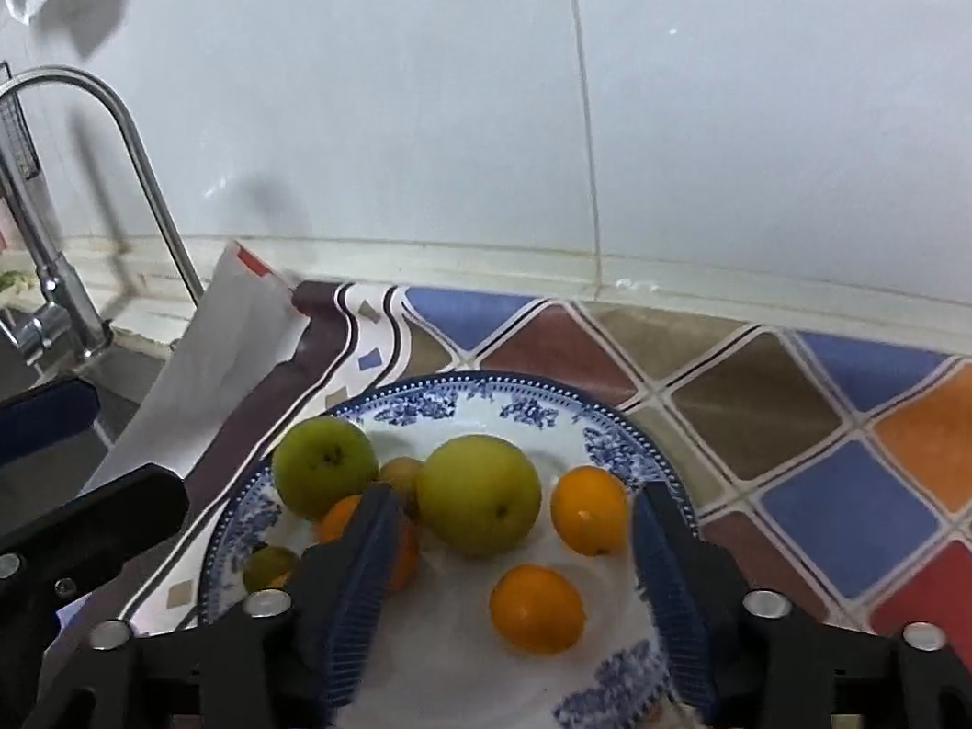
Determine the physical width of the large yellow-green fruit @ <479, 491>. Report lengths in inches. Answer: 2.0
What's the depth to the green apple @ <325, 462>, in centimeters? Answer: 22.8
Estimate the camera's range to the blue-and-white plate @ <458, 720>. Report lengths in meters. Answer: 0.167
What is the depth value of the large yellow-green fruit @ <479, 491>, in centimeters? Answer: 20.8
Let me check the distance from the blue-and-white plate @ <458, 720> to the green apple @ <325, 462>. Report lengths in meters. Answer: 0.119
